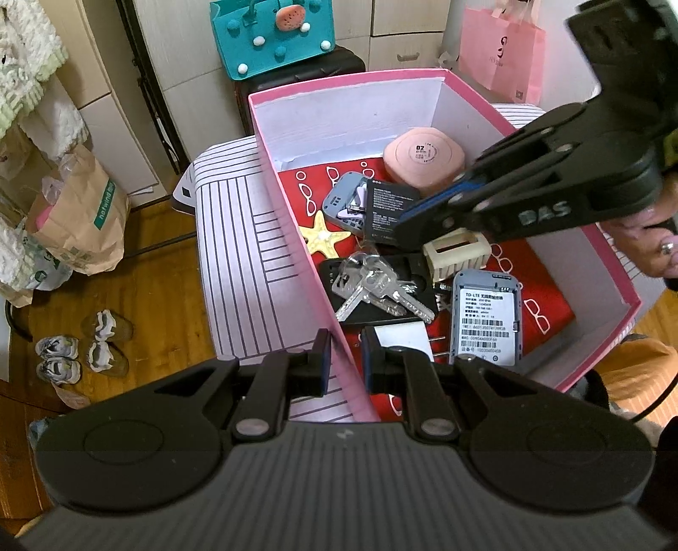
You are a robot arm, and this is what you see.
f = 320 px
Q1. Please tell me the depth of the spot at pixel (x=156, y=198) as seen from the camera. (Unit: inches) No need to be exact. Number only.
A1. 46

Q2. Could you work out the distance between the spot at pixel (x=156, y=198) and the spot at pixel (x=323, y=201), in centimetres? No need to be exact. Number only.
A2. 117

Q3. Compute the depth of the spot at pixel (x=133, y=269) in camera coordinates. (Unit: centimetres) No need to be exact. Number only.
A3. 102

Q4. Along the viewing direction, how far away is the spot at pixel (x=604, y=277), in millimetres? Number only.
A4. 182

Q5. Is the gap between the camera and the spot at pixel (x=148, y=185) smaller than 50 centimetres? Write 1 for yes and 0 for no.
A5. 0

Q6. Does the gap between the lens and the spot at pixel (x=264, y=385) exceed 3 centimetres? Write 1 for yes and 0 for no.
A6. 1

